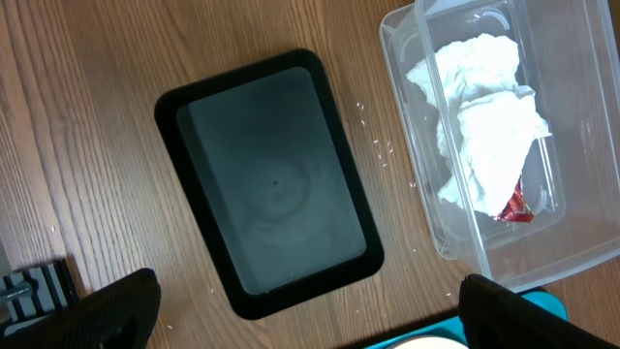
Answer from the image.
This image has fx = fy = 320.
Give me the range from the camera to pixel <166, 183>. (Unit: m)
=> 0.373
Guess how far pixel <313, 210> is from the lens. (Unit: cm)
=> 39.6
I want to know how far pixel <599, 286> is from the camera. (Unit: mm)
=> 457
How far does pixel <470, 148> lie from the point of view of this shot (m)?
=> 0.362
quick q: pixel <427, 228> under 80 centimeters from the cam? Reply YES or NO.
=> YES.
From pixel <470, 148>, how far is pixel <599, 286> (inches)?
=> 12.7
